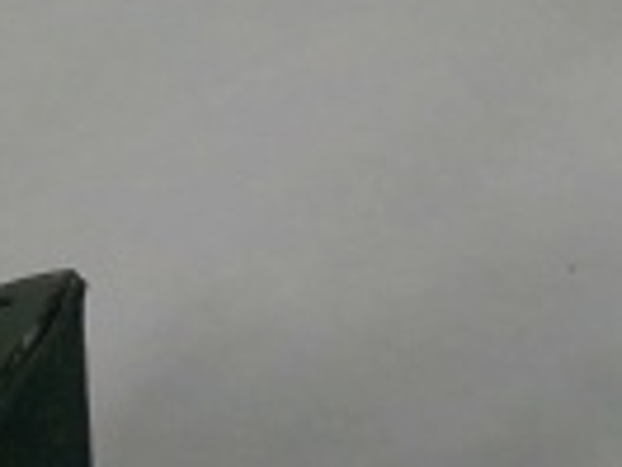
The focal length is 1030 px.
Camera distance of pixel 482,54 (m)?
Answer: 0.167 metres
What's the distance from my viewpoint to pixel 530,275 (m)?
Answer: 0.145 metres
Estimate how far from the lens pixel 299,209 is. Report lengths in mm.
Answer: 155 millimetres
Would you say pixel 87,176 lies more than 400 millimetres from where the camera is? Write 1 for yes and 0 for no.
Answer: 0
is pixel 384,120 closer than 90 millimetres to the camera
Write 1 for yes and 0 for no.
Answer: 0
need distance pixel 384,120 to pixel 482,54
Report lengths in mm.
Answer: 20 millimetres
